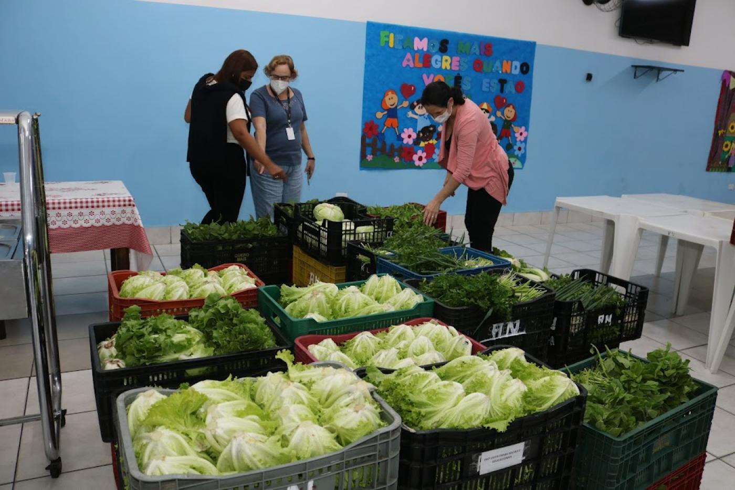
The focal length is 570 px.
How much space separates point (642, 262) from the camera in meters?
6.68

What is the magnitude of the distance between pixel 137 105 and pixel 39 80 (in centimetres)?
88

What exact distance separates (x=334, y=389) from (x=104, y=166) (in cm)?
510

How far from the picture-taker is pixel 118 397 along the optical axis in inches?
60.0

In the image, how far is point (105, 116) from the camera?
5719mm

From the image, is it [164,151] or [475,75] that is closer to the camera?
[164,151]

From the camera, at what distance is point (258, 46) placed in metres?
6.15

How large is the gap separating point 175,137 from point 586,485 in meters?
5.38

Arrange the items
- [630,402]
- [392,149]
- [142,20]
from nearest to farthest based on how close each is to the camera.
[630,402] < [142,20] < [392,149]

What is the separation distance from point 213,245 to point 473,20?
5.34 metres

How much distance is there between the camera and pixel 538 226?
27.7 feet

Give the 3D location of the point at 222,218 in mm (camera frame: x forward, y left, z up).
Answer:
(4680, 1188, 219)

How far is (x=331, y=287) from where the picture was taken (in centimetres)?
253

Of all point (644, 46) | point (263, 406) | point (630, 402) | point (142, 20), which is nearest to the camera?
point (263, 406)

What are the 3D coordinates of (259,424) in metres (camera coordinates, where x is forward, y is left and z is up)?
(1.43, 0.27, -0.45)

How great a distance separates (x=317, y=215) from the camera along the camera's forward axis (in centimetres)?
378

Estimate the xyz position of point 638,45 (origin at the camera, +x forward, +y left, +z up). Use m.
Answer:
(8.60, -4.07, 3.00)

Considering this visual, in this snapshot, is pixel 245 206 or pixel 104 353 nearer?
pixel 104 353

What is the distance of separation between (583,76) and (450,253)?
247 inches

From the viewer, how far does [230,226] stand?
357cm

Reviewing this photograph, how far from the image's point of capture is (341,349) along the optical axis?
2.11m

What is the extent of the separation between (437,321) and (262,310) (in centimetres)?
79

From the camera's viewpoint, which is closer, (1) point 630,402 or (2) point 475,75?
(1) point 630,402
